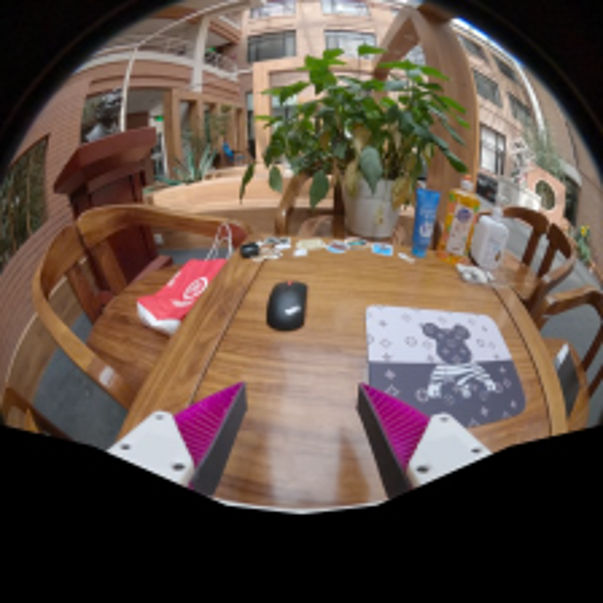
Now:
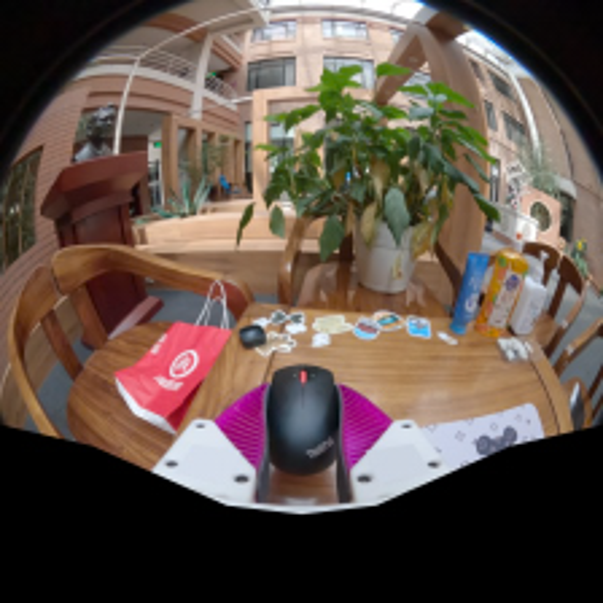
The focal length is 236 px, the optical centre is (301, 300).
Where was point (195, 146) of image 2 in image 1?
[197, 117]
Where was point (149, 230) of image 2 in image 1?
[157, 197]
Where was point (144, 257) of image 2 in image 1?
[161, 211]
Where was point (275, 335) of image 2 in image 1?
[267, 250]
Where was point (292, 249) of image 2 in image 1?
[287, 200]
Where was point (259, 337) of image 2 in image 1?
[254, 250]
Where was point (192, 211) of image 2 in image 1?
[198, 177]
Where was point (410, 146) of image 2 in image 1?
[388, 113]
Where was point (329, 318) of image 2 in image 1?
[309, 241]
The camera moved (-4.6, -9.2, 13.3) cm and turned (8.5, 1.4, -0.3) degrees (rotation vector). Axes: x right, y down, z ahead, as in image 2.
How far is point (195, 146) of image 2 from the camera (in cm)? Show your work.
Same point in image 1: (197, 117)
Lens distortion: too large to triangulate
Estimated depth ≈ 460.4 cm
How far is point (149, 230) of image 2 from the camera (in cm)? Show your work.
Same point in image 1: (157, 197)
Lens distortion: too large to triangulate
Estimated depth ≈ 202.0 cm
